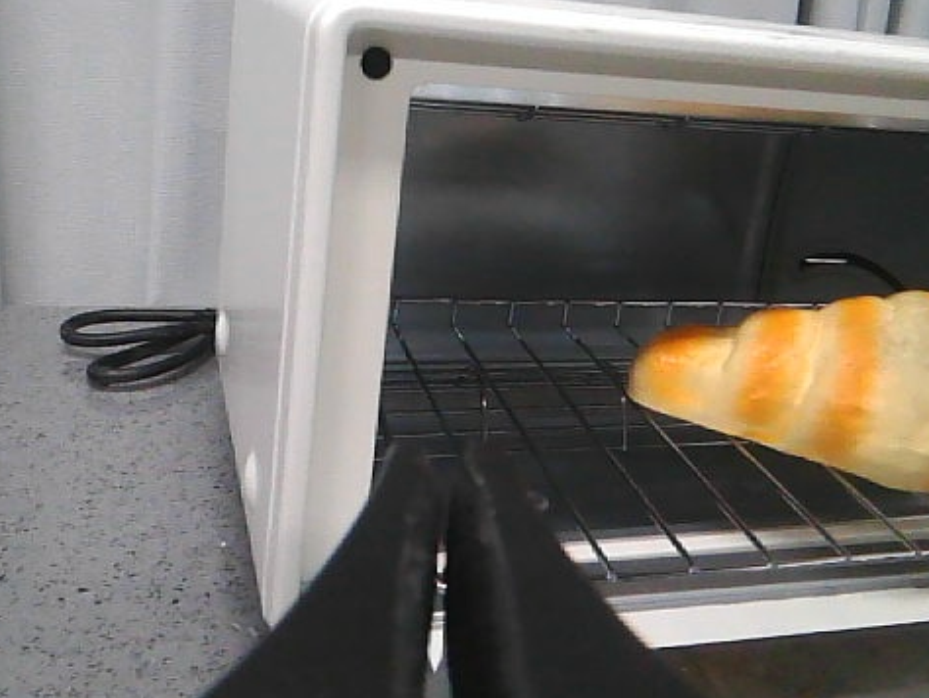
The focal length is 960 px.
The off-center distance of the oven from the gripper centerline is 27 millimeters to the right.
Measured at the fingertips, my distance to the bread is 215 millimeters.
Along the tool axis, the oven sits beyond the tool tip by 387 millimeters.
